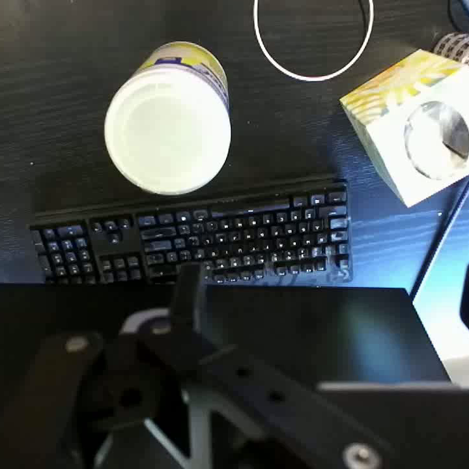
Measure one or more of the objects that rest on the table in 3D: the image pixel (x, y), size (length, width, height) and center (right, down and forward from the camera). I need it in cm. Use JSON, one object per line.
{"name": "white lidded container", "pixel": [167, 128], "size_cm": [10.8, 10.2, 21.5], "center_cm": [-5.6, -13.4, 49.5]}

